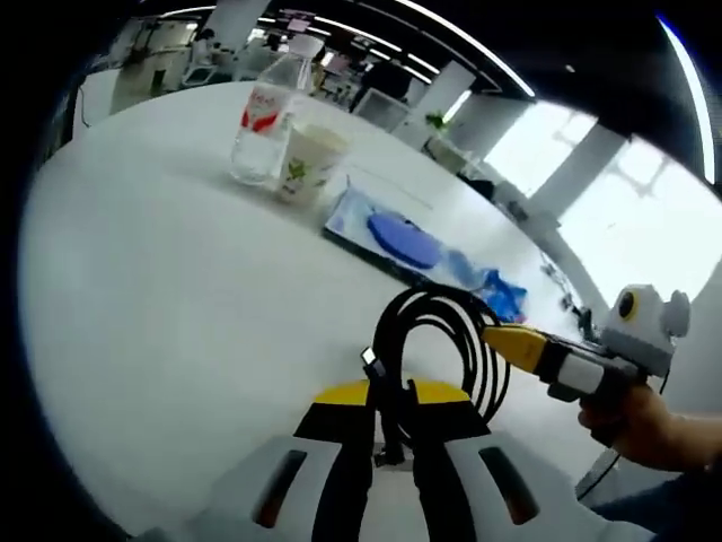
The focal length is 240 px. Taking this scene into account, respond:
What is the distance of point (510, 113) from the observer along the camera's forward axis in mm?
3404

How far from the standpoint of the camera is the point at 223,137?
10.26 inches

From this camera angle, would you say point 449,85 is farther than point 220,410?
Yes

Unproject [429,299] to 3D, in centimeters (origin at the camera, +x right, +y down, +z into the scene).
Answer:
(3.2, 1.5, 16.9)

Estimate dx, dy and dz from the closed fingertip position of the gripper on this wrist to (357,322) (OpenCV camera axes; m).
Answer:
(-0.021, -0.014, 0.071)

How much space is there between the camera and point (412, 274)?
26.6cm

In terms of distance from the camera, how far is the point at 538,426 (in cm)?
22.7

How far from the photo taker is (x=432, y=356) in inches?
8.46

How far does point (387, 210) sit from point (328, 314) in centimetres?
20.5

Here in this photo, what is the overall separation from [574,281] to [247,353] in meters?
2.62

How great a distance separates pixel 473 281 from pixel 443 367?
0.14m

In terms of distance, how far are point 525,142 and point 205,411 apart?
4378mm

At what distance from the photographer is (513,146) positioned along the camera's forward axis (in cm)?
318.0

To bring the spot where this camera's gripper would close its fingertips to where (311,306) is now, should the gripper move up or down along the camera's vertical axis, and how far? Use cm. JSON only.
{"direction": "up", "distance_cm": 2.8}

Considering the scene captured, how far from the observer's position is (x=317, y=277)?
0.20 m

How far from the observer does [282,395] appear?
0.407 ft

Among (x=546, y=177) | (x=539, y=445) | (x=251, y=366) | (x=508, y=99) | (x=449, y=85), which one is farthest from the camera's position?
(x=449, y=85)

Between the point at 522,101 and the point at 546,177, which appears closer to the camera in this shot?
the point at 546,177

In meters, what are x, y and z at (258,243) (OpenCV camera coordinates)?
(-0.111, -0.031, 0.188)

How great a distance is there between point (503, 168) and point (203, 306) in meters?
4.21

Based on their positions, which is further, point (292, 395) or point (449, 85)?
point (449, 85)

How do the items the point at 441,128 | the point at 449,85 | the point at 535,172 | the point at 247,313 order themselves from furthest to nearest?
1. the point at 449,85
2. the point at 441,128
3. the point at 535,172
4. the point at 247,313

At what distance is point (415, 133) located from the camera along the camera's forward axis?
293.8 cm

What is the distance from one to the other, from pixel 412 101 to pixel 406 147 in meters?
4.88

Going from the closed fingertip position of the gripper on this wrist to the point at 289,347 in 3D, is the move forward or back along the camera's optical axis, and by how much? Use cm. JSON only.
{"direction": "forward", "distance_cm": 2.4}

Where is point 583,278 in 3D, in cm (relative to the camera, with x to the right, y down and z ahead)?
(194.8, 0.1, 175.1)

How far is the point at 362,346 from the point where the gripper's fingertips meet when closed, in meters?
0.06
